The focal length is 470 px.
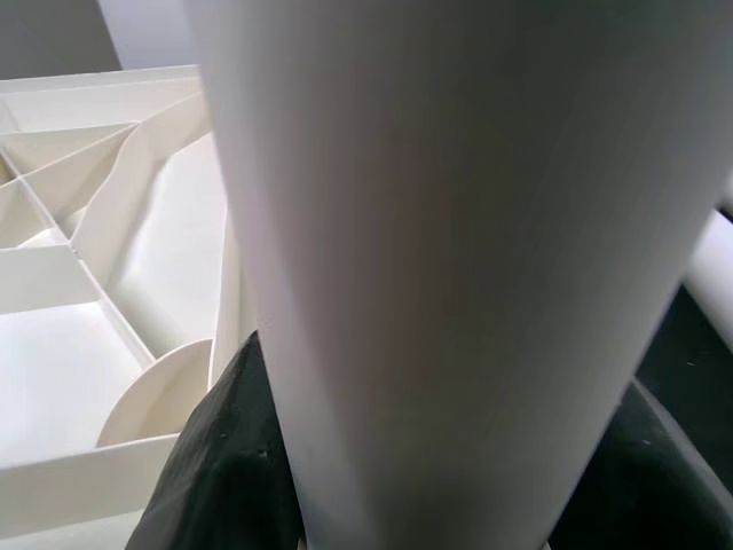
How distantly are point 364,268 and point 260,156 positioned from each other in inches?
0.65

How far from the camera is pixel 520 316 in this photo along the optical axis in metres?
0.05

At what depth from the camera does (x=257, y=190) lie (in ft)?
0.17

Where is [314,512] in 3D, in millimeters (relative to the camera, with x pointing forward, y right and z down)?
(62, -7, 33)

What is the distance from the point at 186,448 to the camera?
0.06 meters

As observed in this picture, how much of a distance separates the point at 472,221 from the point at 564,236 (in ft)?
0.03

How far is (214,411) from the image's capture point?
6.3 cm

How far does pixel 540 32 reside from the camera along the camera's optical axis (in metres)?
0.04

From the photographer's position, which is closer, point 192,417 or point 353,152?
point 353,152

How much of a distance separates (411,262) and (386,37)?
2.2 centimetres

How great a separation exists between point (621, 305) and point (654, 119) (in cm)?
2.2

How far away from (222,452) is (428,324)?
30 mm

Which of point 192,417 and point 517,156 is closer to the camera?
point 517,156

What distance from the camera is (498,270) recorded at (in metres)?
0.05

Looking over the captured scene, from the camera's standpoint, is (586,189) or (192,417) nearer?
(586,189)

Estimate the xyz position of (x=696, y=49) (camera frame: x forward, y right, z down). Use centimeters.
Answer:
(4.1, 3.0, -2.0)

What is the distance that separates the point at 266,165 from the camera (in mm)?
50

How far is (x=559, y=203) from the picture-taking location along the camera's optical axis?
0.151 ft

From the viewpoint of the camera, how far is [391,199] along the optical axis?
0.05m

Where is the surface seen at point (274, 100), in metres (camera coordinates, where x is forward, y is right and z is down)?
(0.046, -0.009, -0.017)
